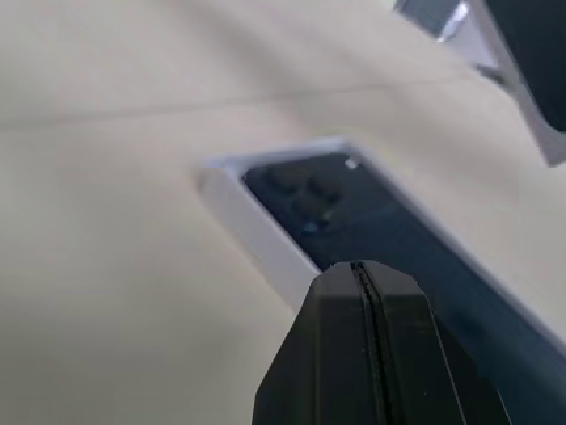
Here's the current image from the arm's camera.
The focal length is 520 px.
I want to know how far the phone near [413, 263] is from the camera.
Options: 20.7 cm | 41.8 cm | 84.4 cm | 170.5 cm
20.7 cm
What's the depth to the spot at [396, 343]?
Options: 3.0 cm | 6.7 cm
6.7 cm
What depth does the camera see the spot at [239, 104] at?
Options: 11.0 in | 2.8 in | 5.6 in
11.0 in
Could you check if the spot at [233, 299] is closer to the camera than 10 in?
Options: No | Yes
Yes
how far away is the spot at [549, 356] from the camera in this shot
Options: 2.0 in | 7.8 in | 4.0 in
7.8 in
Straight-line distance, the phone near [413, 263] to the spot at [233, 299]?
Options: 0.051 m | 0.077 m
0.077 m
